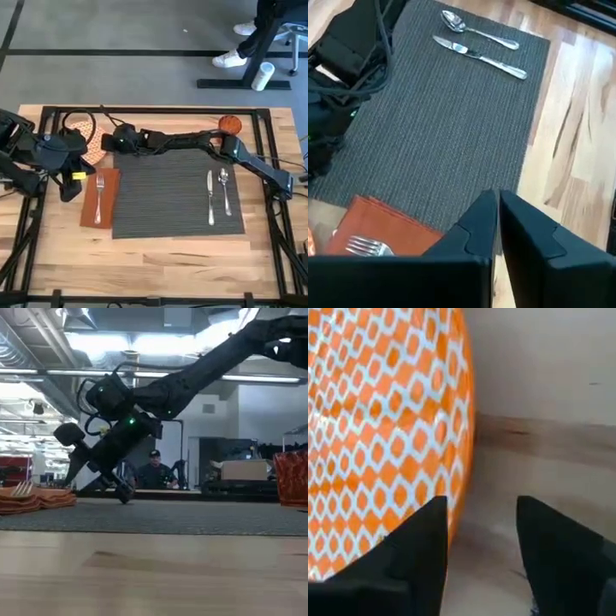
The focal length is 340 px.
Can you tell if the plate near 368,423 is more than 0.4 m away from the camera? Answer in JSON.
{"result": false}
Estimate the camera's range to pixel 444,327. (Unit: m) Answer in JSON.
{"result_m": 0.140}
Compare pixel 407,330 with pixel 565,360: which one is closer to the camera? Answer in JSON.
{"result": "pixel 565,360"}
